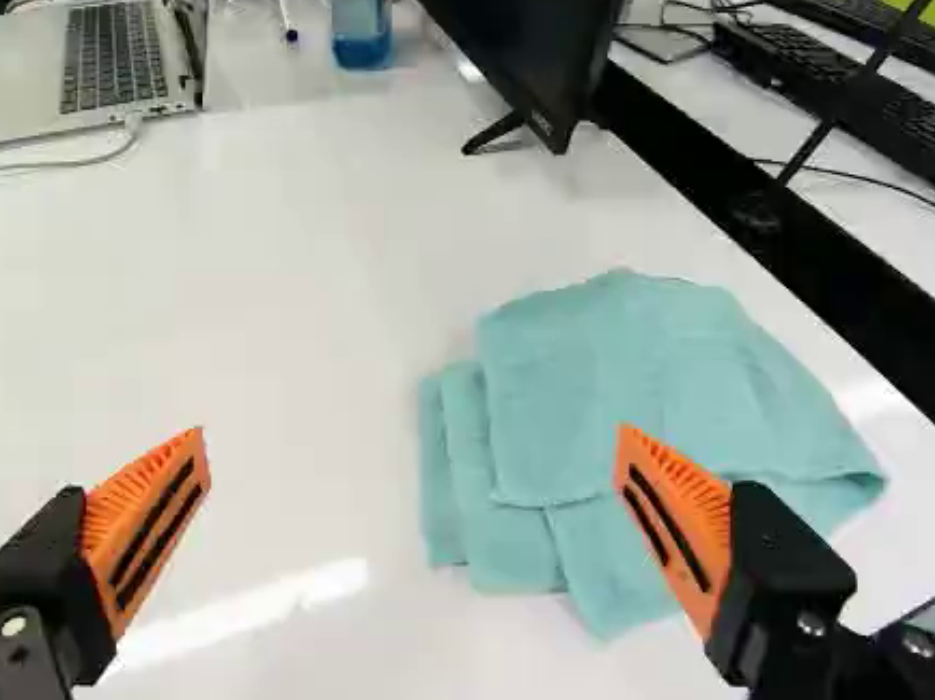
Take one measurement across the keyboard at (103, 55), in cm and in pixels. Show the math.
Physical size ≈ 9.9 cm
Opposite edges: (66, 61), (158, 47)
Size in pixels = √((158 - 66)² + (61 - 47)²) = 93 px
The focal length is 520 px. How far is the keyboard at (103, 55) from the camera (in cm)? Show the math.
Distance = focal length × physical size / size in pixels = 520 × 9.9 / 93 = 55.4 cm
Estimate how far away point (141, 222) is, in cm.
41.4
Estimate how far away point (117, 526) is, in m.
0.129
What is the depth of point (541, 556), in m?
0.245
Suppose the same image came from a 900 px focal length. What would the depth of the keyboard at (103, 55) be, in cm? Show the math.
Distance = focal length × physical size / size in pixels = 900 × 9.9 / 93 = 95.8 cm
